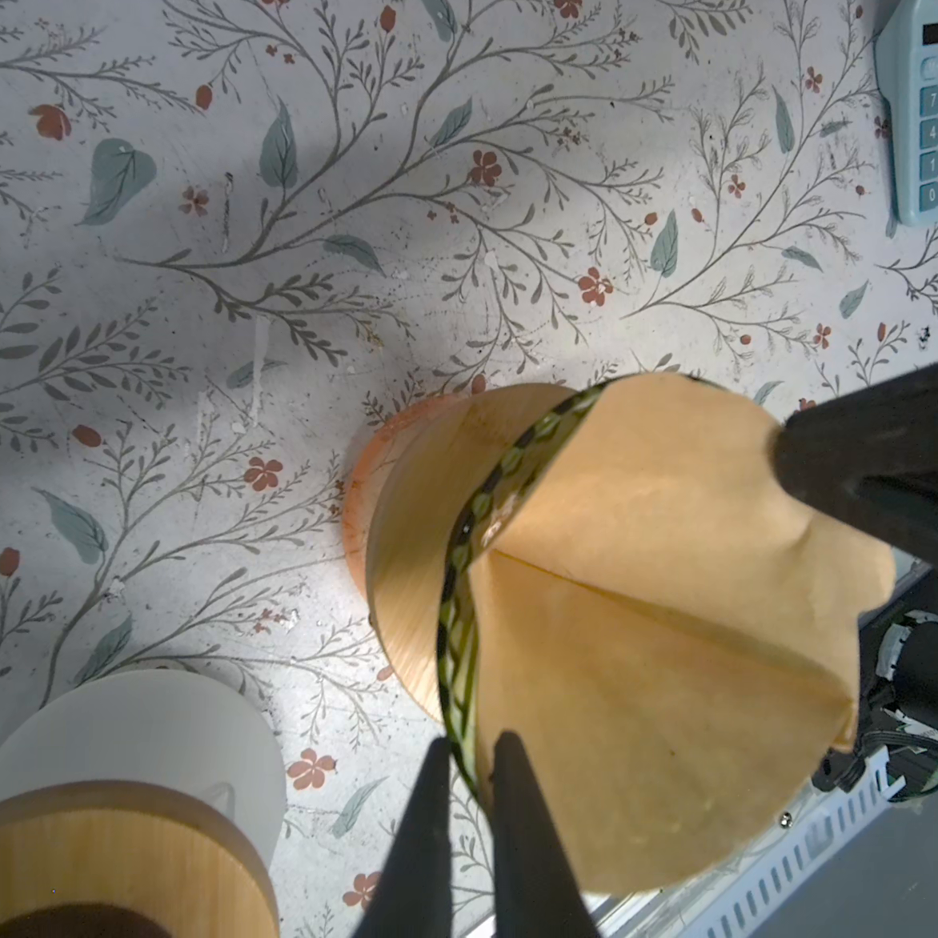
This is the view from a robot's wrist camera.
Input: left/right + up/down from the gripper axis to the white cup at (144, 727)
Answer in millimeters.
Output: Move 99 mm left and 54 mm down.
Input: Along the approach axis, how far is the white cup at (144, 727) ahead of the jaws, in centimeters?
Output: 5.2 cm more.
